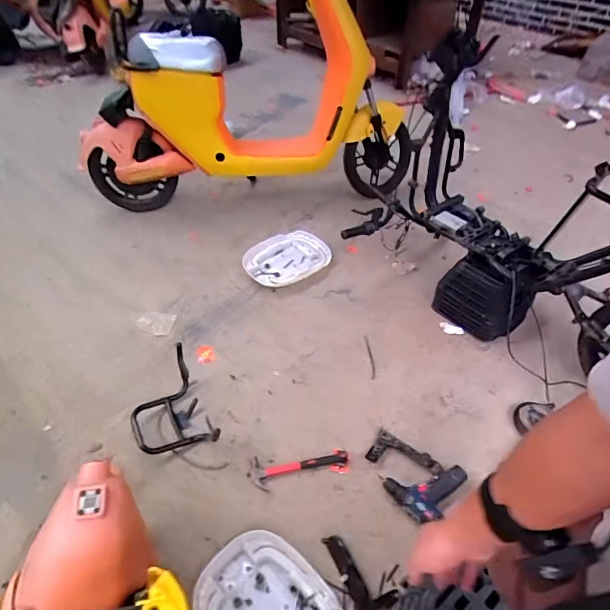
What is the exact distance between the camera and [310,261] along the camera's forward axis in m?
1.801

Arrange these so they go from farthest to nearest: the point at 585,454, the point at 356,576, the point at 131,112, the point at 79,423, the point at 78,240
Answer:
the point at 78,240 → the point at 131,112 → the point at 79,423 → the point at 356,576 → the point at 585,454

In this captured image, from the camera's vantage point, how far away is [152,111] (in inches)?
64.30

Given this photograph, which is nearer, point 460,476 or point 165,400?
point 460,476

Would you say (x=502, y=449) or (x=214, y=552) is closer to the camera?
(x=214, y=552)

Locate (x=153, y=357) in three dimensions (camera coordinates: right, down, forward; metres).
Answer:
(-0.523, 0.182, 1.478)

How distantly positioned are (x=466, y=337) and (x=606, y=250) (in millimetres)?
494

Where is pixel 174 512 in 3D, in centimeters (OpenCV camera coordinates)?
(-34.1, 54.1, 111.3)

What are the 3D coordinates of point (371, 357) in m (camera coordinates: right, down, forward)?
(0.229, 0.183, 1.483)

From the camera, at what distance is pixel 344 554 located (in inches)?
41.12

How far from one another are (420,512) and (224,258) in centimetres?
128.1

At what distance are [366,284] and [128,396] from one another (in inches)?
37.52

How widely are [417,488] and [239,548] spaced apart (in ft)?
1.604

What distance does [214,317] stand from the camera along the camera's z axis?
1.598 metres

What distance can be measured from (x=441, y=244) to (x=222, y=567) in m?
1.430

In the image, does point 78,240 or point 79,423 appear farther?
point 78,240

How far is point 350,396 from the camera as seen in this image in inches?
54.32

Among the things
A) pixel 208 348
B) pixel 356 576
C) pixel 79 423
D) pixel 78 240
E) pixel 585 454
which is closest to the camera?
pixel 585 454

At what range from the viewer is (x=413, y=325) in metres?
1.585

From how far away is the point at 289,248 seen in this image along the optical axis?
1.847m

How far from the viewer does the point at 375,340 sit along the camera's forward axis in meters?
1.524

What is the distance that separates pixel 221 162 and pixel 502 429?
149.2cm

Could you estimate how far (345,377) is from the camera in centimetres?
143.3
